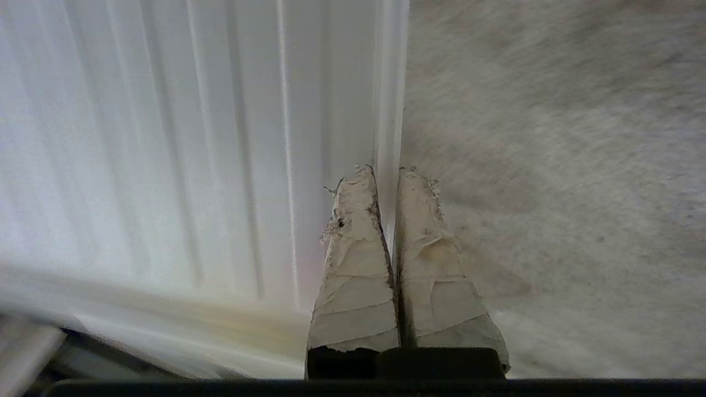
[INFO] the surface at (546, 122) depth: 15.0 cm
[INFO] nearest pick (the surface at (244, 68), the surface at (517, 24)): the surface at (517, 24)
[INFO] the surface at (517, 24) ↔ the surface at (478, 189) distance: 8.5 cm
